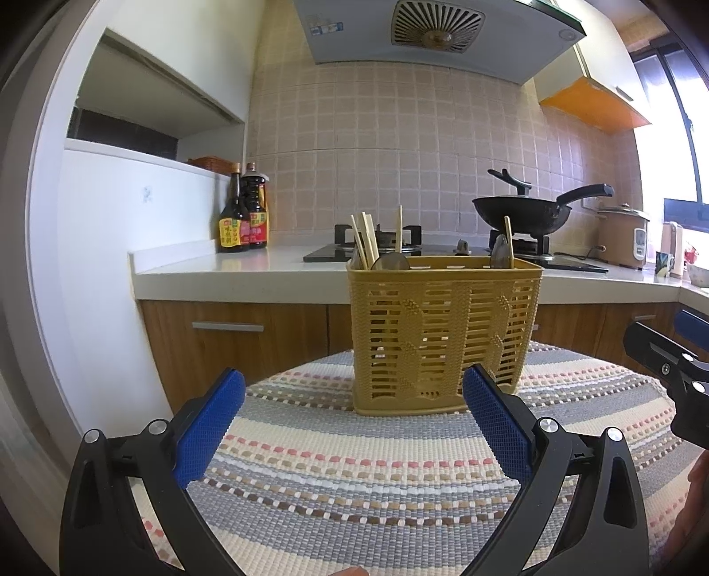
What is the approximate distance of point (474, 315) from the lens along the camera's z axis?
21.9cm

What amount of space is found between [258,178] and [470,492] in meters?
0.918

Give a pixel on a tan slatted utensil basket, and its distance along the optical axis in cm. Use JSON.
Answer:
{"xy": [442, 336], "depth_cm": 22.5}

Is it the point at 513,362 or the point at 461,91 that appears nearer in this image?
the point at 513,362

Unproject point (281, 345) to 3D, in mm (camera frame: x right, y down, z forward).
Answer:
(-120, 84, 432)

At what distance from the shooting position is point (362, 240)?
0.875ft

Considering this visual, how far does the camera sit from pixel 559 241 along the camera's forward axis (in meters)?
0.919

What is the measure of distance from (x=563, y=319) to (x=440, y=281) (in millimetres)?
397

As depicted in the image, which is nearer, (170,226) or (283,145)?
(170,226)

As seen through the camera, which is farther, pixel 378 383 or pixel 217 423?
pixel 378 383

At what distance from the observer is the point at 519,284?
0.696 ft

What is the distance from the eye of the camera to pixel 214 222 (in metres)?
0.732

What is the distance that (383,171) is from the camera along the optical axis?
35.49 inches

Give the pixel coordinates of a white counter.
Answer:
(247, 266)

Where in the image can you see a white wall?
[97, 275]

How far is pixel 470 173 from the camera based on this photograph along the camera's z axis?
88.4cm

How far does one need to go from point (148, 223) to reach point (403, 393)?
0.585 m

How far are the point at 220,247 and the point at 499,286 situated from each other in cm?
77.0

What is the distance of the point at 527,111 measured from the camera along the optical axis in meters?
0.789

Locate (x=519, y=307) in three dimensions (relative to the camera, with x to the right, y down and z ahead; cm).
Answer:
(15.4, 1.2, 22.0)

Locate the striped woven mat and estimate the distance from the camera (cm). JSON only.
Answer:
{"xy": [354, 470], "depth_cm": 18.5}
